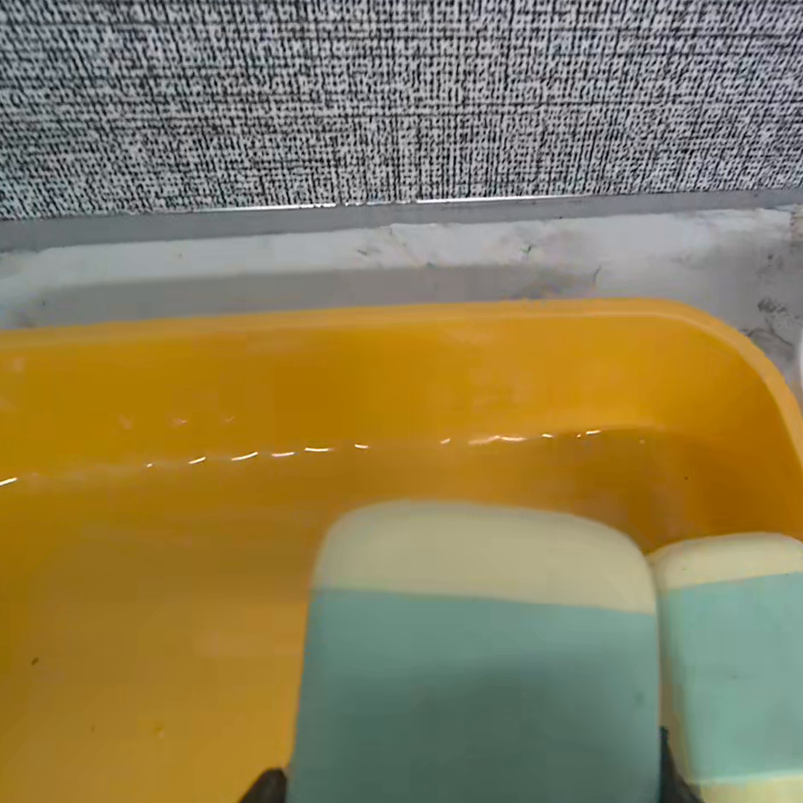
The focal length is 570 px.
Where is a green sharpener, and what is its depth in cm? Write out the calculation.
Location: (470, 701)
Edges: (295, 736), (660, 736)
Span in pixels = 660 - 295 = 365 px
True span: about 4.9 cm
Depth = focal length * true span / span in pixels = 570 * 4.9 / 365 = 7.7 cm
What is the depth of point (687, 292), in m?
0.31
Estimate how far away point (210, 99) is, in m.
0.29
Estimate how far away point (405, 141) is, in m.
0.31
